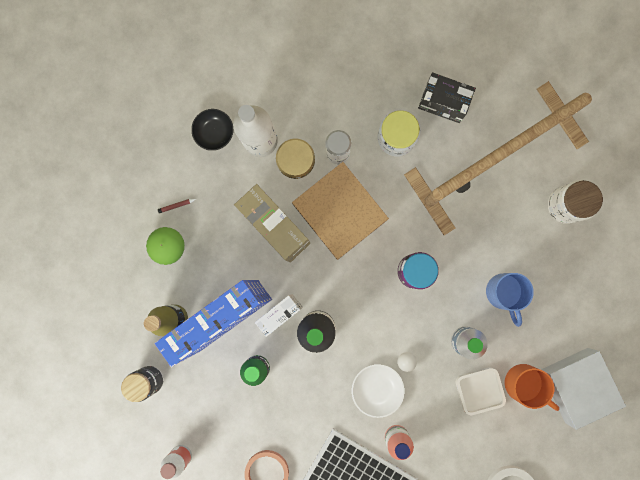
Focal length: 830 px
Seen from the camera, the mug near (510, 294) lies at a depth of 5.9 feet.
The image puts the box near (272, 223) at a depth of 5.3 feet.
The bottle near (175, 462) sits 5.5 feet from the camera.
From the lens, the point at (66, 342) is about 6.0 feet away.
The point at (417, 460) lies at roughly 5.9 feet from the camera.
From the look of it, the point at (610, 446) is 5.9 feet from the camera.
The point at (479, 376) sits 5.9 feet from the camera.
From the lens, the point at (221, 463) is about 5.9 feet away.
